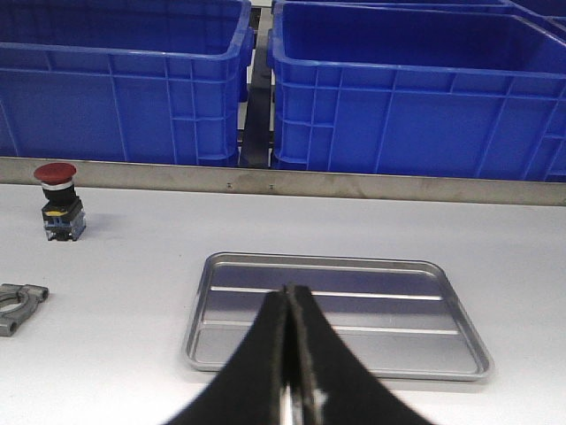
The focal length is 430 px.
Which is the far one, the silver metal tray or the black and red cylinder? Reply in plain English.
Farther: the black and red cylinder

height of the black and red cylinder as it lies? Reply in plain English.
Its top is 3.0 in up.

